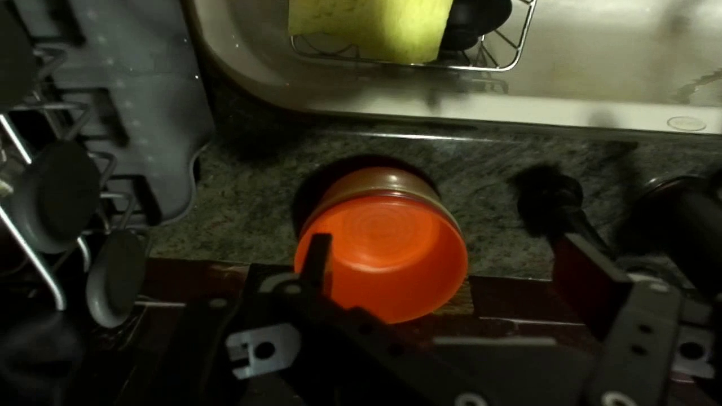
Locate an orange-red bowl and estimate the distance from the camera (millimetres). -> [383, 247], 343 mm
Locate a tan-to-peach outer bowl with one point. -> [381, 179]
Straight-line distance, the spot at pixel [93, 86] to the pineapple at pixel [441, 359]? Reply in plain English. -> There isn't a pineapple in this view.
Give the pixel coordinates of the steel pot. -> This image doesn't seem to have a steel pot in it.
